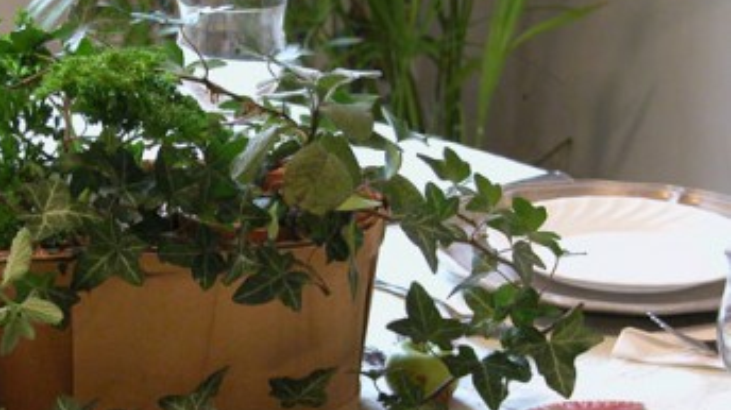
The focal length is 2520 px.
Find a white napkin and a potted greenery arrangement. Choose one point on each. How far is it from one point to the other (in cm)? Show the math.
White napkin: pixel (664, 349), depth ≈ 189.1 cm
Potted greenery arrangement: pixel (111, 255), depth ≈ 168.2 cm
Difference in the image plane ≈ 41.9 cm
Depth difference = 189.1 − 168.2 = 20.9 cm
Total distance = √(difference in the image plane² + depth difference²) = √(41.9² + 20.9²) = 46.8 cm
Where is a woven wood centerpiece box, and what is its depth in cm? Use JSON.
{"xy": [94, 357], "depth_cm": 173.7}
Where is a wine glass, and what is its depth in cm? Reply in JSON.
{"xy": [232, 37], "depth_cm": 195.9}
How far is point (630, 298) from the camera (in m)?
1.95
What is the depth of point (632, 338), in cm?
190.3
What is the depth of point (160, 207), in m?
1.74
